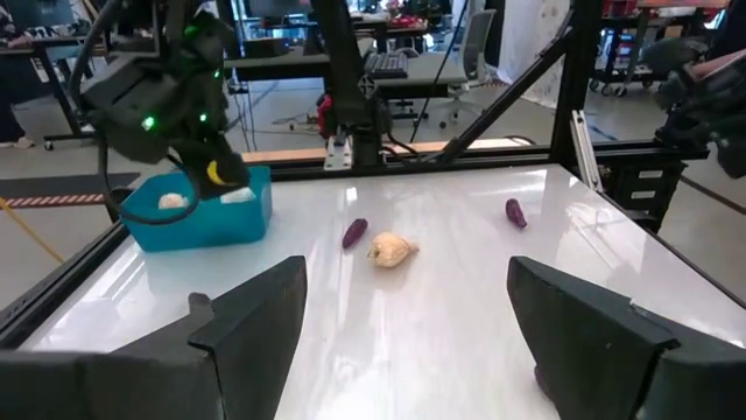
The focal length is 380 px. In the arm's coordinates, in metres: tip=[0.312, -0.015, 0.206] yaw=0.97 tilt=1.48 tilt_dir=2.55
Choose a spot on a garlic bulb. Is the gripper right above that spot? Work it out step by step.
Garlic bulb: at (389, 251)
Going straight down, the gripper lands: below the picture
Error right in the picture ≈ -0.005 m
Error up in the picture ≈ 0.291 m
Picture right, in the arm's axes = (cos(yaw), sin(yaw)) = (cos(0.97), sin(0.97)) = (0.565, 0.825)
Picture up, in the arm's axes = (-sin(yaw), cos(yaw)) = (-0.825, 0.565)
Move = error right × picture right + error up × picture up = -0.005 × (0.565, 0.825) + 0.291 × (-0.825, 0.565) = (-0.243, 0.160) m
Target = tip + move = (0.312, -0.015) + (-0.243, 0.160) = (0.069, 0.145) m
Length of the move = √((-0.243)² + 0.160²) = 0.291 m
Lined up (within 0.02 m)? 0.291 ≥ 0.02, so no
